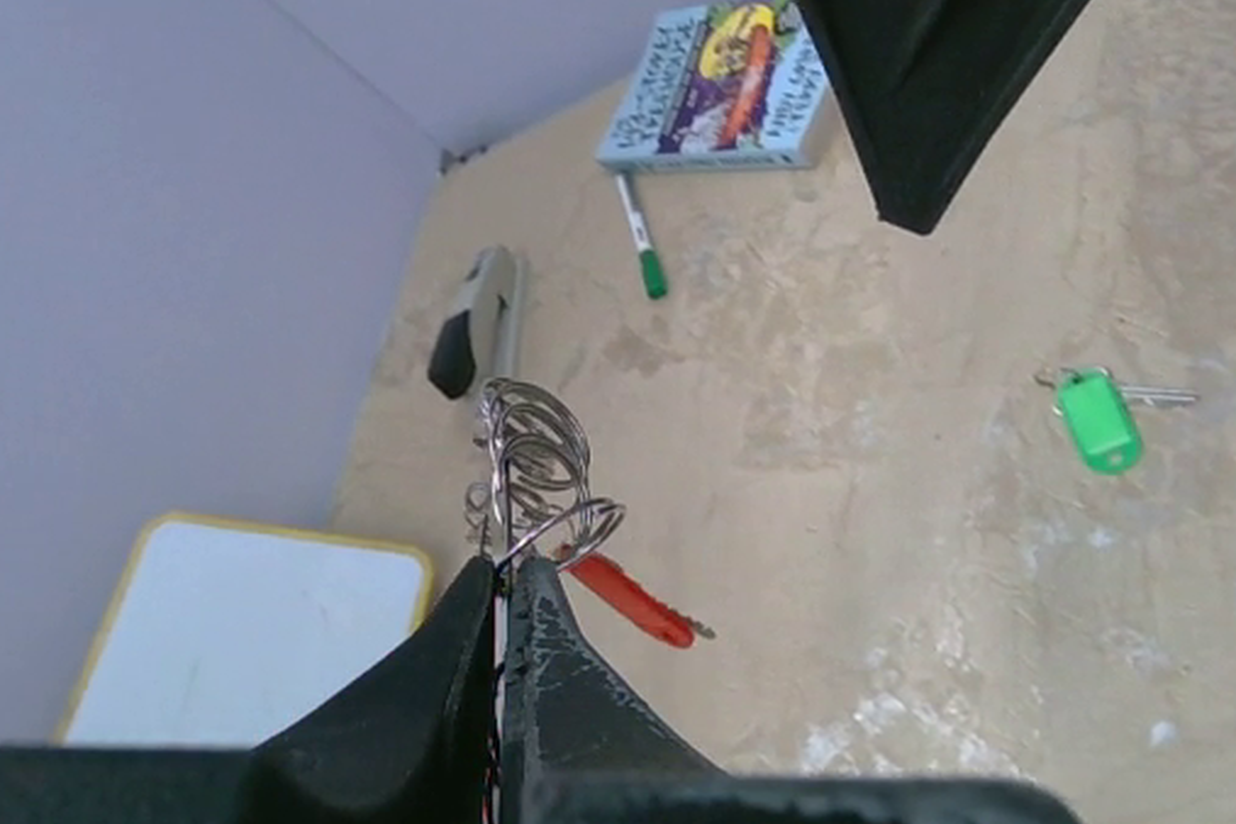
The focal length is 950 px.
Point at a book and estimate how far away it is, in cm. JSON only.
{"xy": [727, 93], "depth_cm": 64.5}
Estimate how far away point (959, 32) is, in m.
0.191
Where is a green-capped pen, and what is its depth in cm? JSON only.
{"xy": [657, 284], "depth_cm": 62.4}
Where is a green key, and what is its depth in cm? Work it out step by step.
Pixel: (1105, 435)
Opposite edges: (1077, 374), (1122, 471)
Span in the image = sqrt((1122 - 1077)^2 + (471 - 374)^2) = 107 px
Physical span ≈ 4.6 cm
Depth = focal length * physical span / span in the image = 950 * 4.6 / 107 = 40.8 cm
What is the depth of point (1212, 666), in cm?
32.8
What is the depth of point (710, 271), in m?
0.603
